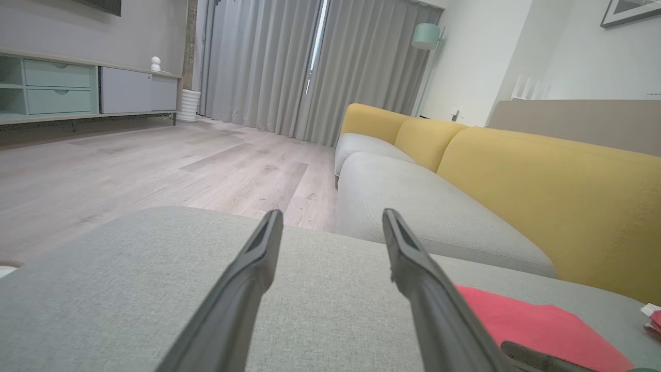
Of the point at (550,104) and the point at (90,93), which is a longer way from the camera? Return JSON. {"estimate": "point at (90,93)"}
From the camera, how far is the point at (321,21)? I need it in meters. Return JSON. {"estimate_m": 3.18}
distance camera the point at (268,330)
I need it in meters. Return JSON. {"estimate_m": 0.23}
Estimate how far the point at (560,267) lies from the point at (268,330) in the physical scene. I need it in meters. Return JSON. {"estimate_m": 0.85}
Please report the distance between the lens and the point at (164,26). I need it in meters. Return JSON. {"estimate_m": 2.50}
